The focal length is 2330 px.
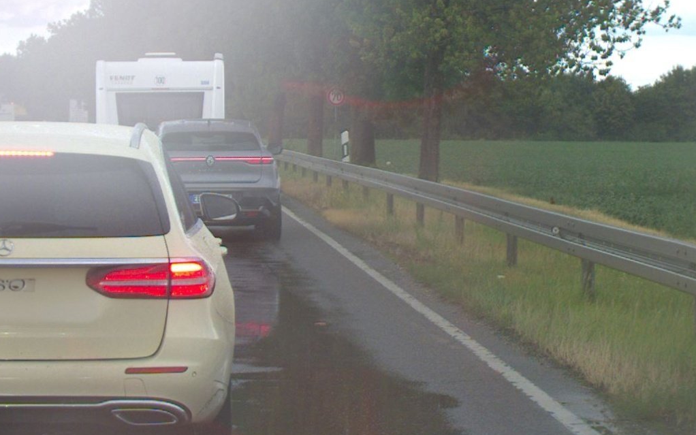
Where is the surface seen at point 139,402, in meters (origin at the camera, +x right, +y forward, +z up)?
(-0.79, 8.81, -0.70)

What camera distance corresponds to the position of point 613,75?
5359 cm

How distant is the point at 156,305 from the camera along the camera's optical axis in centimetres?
887

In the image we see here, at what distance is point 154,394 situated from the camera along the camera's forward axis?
8817 mm

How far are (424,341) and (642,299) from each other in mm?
3396

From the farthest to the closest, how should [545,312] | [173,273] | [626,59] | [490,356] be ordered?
1. [626,59]
2. [545,312]
3. [490,356]
4. [173,273]

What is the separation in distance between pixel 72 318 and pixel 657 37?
4903 centimetres

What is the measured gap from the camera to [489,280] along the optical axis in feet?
66.9

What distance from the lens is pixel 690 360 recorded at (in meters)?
13.4

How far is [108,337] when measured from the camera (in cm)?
885

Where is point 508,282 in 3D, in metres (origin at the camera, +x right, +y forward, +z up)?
(1.41, 20.72, -0.57)

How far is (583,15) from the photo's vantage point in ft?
182

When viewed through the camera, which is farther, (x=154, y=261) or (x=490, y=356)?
(x=490, y=356)

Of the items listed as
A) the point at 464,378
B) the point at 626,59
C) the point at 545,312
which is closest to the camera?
the point at 464,378

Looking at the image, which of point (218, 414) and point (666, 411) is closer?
point (218, 414)

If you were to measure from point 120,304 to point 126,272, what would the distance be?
0.95ft

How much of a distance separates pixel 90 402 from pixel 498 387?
15.8 feet

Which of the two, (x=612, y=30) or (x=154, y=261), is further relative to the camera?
(x=612, y=30)

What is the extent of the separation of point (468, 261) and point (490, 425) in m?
12.1

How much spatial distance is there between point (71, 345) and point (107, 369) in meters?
0.17

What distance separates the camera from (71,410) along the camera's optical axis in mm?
8790

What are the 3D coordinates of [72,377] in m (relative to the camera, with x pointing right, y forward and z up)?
(-1.05, 8.89, -0.61)

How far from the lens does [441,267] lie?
22.4 m
